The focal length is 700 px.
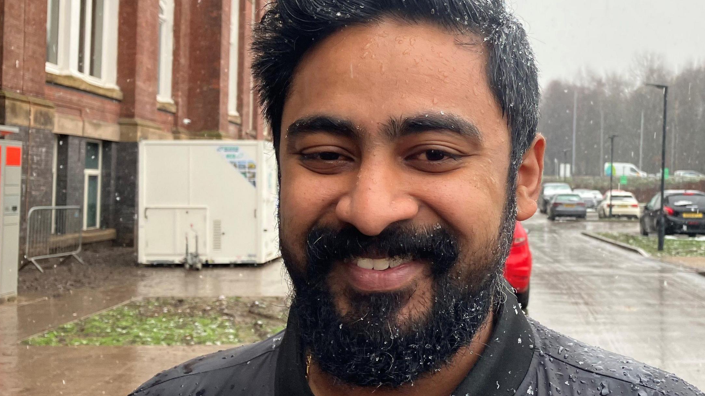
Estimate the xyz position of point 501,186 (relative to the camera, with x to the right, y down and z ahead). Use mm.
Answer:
(316, -24, 1497)

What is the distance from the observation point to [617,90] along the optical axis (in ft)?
114

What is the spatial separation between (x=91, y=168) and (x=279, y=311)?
30.5 feet

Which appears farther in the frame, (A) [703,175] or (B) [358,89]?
(A) [703,175]

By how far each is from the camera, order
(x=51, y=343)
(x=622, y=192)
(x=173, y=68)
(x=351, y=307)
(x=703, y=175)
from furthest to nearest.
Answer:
(x=703, y=175), (x=622, y=192), (x=173, y=68), (x=51, y=343), (x=351, y=307)

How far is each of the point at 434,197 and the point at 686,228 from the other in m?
25.6

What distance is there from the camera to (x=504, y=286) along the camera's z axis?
62.6 inches

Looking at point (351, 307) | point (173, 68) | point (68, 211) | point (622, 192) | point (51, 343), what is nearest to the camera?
point (351, 307)

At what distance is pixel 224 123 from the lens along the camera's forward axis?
22.4 meters

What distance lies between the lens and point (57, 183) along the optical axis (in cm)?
1486

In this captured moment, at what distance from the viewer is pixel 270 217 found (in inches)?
599

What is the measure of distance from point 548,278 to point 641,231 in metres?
14.2

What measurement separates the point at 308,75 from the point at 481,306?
616 millimetres

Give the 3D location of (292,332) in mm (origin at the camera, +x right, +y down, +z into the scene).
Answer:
(-135, 304, 1568)

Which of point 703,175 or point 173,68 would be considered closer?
point 173,68

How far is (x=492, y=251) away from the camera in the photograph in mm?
1464

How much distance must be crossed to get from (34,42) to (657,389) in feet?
44.5

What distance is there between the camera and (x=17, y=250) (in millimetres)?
10046

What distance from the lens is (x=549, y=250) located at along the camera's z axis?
19.8 metres

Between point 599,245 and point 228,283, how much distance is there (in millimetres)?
13826

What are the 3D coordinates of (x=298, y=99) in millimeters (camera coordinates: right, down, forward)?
(-120, -219, 1546)

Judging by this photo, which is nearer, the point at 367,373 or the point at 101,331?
the point at 367,373

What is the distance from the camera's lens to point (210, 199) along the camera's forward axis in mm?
14002
